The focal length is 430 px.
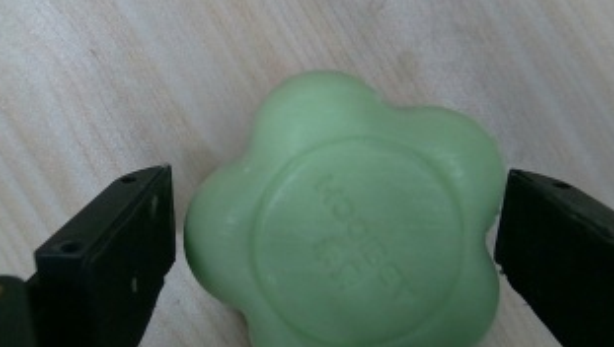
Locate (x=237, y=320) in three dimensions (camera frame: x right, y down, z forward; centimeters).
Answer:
(-1.8, 3.9, 11.5)

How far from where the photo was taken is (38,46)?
0.341 feet

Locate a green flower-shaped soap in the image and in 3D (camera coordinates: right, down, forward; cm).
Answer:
(350, 237), at (0.8, 1.1, 7.8)

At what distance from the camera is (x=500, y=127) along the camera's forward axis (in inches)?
4.49

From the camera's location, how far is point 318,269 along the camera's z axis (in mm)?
78

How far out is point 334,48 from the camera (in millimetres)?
109

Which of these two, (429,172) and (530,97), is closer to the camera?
(429,172)

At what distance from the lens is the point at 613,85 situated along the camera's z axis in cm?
11.5

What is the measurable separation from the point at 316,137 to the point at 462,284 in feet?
0.127

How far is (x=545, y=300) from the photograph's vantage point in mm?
81

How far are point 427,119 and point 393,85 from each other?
0.032 m

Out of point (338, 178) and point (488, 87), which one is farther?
point (488, 87)

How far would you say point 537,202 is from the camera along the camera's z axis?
0.266 ft

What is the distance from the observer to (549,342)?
122 millimetres

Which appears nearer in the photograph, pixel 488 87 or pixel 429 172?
pixel 429 172

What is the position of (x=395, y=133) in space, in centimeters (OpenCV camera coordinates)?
(1.6, -0.7, 7.9)

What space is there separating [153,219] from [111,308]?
0.018 metres
